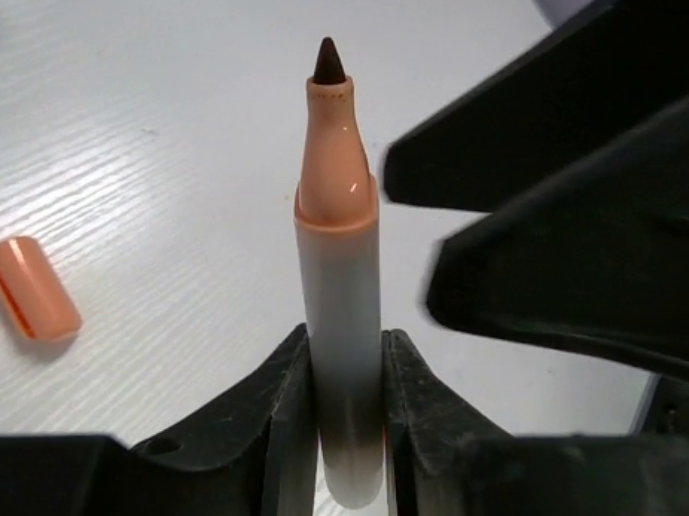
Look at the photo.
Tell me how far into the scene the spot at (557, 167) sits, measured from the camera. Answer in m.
About 0.14 m.
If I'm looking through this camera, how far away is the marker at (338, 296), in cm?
About 10 cm.
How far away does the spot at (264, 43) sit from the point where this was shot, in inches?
About 14 in.
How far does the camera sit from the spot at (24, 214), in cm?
About 24 cm.
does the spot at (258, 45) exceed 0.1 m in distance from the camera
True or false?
True.
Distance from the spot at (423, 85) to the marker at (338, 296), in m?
About 0.35 m.
